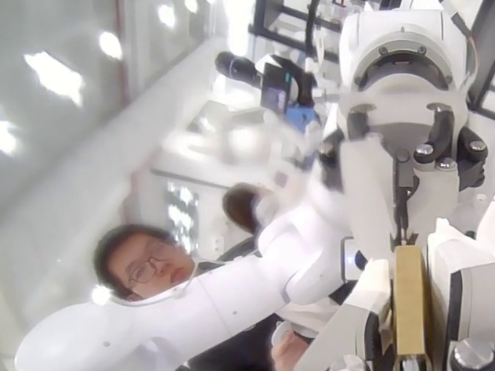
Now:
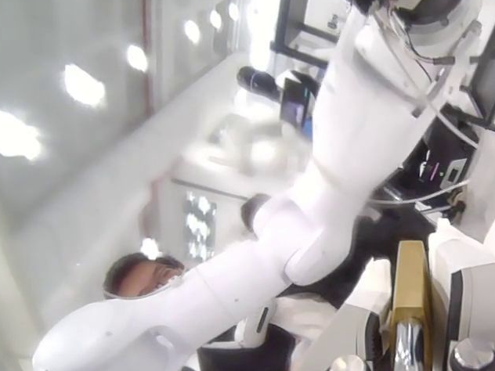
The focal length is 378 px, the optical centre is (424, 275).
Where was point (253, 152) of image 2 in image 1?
[234, 139]
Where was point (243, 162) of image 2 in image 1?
[224, 150]
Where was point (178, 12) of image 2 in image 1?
out of view
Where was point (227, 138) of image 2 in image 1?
[207, 126]
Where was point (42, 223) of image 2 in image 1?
[19, 219]
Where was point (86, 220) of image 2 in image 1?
[65, 215]
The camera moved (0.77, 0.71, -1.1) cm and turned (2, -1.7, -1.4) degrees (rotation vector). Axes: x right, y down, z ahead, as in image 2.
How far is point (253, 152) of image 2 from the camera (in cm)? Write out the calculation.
Same point in image 1: (234, 139)
Lens distortion: small
Without the rotation = (234, 139) rotated by (-2, 1.7, 1.4) degrees = (253, 151)
Parallax in y = 151 - 152 = -1 px, too small to triangulate
Depth: about 436.1 cm
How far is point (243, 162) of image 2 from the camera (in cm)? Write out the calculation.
Same point in image 1: (224, 150)
Lens distortion: too large to triangulate
Depth: about 441.9 cm
